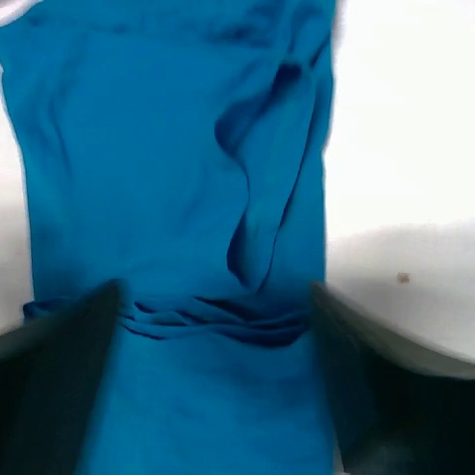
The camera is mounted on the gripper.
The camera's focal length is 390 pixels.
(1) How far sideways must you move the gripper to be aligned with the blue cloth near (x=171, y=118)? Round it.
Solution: Left 3 centimetres.
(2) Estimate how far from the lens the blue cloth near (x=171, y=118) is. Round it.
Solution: 25 centimetres.
